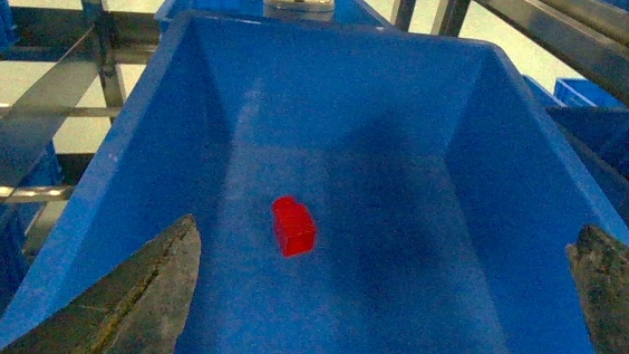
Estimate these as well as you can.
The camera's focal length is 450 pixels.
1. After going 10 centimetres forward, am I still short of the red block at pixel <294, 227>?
Yep
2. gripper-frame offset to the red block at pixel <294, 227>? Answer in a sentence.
Using the gripper's own axes, the move from the fingertips to the red block at pixel <294, 227> is 6.4 centimetres to the left, 23.5 centimetres down and 26.1 centimetres forward.
